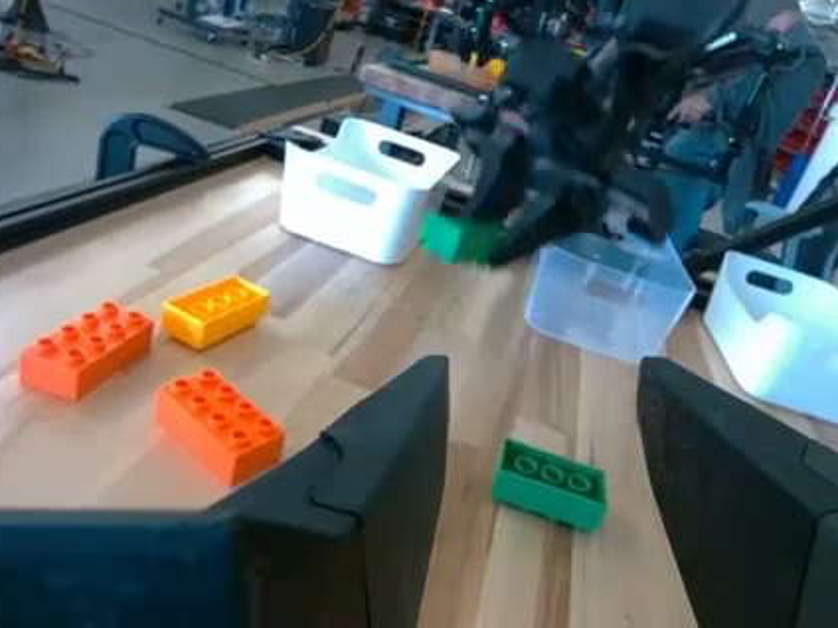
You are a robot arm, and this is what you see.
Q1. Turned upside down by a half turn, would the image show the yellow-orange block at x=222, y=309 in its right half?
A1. Yes.

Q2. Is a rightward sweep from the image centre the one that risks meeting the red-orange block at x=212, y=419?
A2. No.

